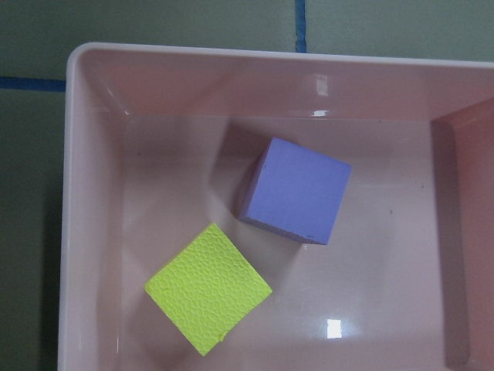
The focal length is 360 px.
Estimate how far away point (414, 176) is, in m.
0.330
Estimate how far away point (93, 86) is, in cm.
22.9
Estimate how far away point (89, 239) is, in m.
0.222
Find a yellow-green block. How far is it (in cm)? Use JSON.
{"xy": [208, 287], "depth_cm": 23.6}
